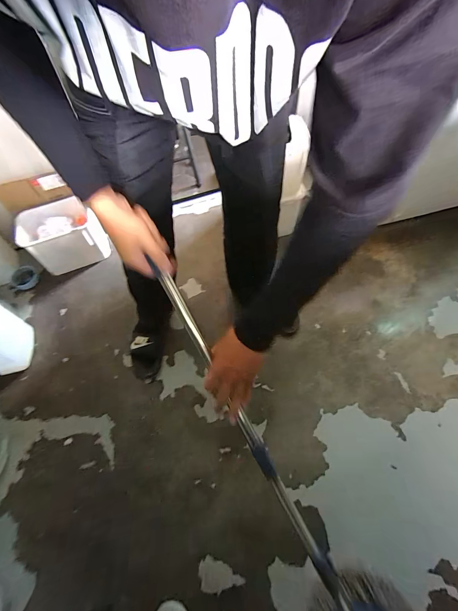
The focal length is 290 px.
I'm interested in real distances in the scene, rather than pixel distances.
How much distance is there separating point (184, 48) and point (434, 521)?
1.10 meters

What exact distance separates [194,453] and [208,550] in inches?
9.13

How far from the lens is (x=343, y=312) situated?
1.12 meters

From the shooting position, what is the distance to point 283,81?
26.1cm

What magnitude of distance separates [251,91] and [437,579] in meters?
1.09

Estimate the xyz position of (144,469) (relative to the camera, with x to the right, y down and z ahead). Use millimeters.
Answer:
(-254, 491, 876)

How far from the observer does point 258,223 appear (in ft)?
2.13

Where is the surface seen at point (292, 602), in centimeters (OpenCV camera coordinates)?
(15.1, 70.5, 70.0)

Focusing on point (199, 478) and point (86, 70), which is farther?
point (199, 478)

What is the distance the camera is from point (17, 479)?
2.822 ft

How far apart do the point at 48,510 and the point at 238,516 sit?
1.784ft

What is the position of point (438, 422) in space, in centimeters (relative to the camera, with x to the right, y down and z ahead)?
(63.0, 35.5, 89.7)

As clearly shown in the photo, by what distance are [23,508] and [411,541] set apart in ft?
3.43

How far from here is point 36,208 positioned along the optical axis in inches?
45.20

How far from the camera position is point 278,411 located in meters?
0.94

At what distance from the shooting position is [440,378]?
3.175 feet

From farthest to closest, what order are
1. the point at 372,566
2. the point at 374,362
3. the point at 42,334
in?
the point at 42,334
the point at 374,362
the point at 372,566

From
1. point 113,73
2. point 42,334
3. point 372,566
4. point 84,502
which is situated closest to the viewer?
point 113,73

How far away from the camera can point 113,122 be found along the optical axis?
53.7 centimetres

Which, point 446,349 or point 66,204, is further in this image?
point 66,204

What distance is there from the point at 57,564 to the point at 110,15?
1.11m

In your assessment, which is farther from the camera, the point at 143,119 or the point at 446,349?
the point at 446,349

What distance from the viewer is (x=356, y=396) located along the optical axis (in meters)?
0.95
